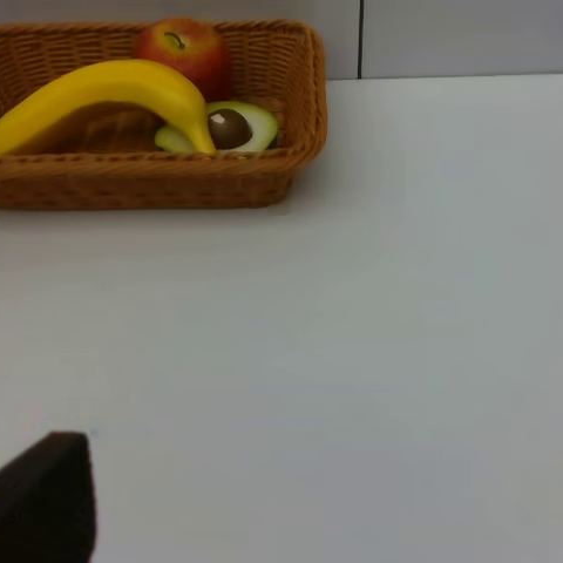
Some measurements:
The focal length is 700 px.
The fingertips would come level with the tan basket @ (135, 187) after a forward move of 371 mm.
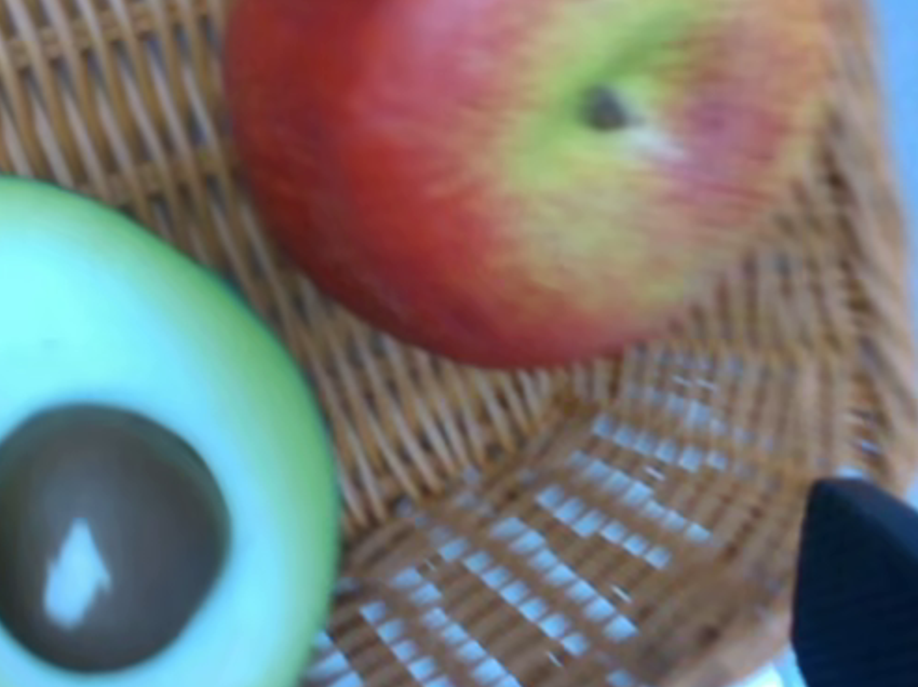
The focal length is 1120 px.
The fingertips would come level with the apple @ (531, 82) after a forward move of 26 mm.
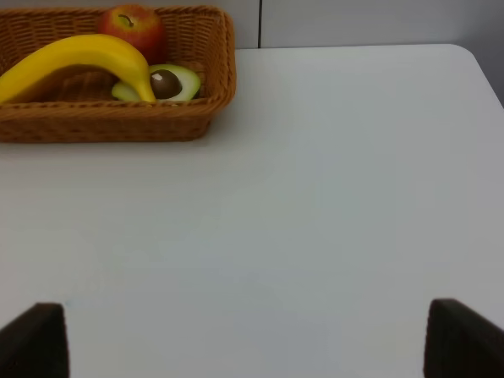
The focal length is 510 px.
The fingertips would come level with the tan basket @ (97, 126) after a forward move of 371 mm.
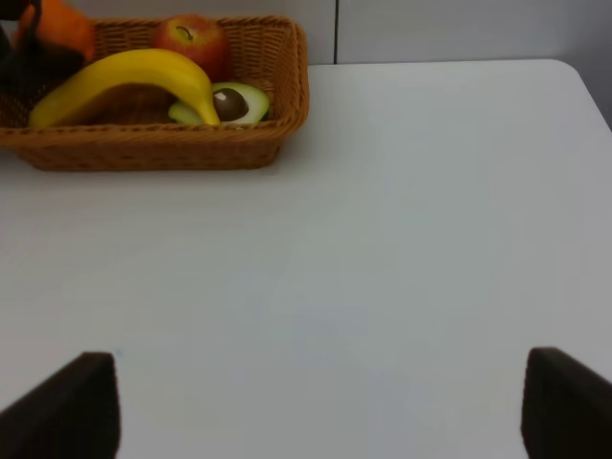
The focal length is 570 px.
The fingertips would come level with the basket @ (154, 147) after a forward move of 365 mm.
